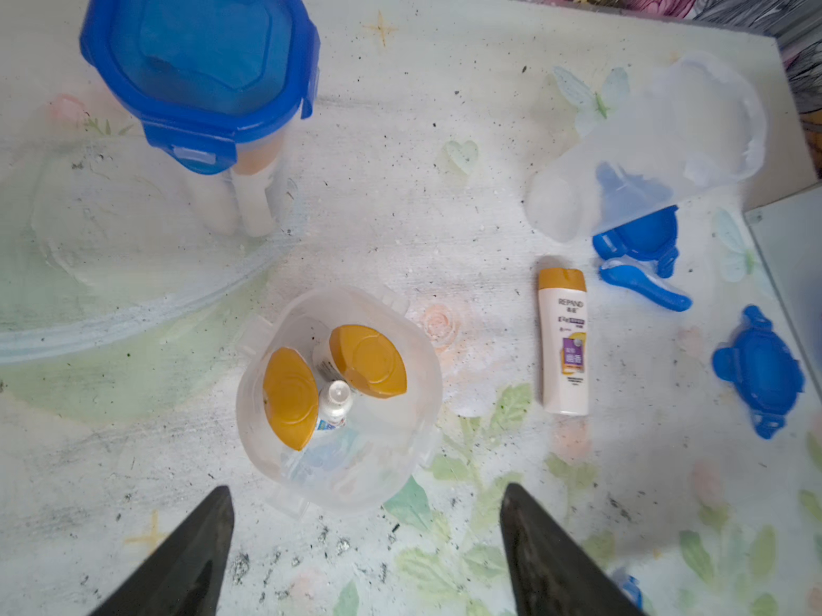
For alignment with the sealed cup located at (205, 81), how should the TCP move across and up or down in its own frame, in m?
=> In the gripper's own frame, pointing the fingers straight at the sealed cup located at (205, 81) calls for a shift of 0.064 m to the left and 0.099 m up.
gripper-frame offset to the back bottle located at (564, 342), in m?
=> In the gripper's frame, the offset from the fingertips to the back bottle located at (564, 342) is 0.163 m to the right, 0.073 m down and 0.192 m forward.
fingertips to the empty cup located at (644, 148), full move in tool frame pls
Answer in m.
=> In the tool frame, the offset from the fingertips to the empty cup located at (644, 148) is 0.178 m to the right, 0.070 m up and 0.186 m forward.
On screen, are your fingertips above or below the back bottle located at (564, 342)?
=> In the frame, the fingertips are below the back bottle located at (564, 342).
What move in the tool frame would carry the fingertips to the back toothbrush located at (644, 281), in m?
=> In the end effector's frame, the offset from the fingertips to the back toothbrush located at (644, 281) is 0.267 m to the right, 0.048 m down and 0.257 m forward.
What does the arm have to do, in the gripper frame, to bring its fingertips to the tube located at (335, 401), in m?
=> Using the gripper's own axes, the move from the fingertips to the tube located at (335, 401) is 0.017 m to the left, 0.028 m down and 0.072 m forward.
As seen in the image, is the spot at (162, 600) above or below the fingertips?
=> In the image, the spot at (162, 600) is below the fingertips.
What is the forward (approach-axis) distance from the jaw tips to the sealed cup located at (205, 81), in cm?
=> 9.7 cm or so.
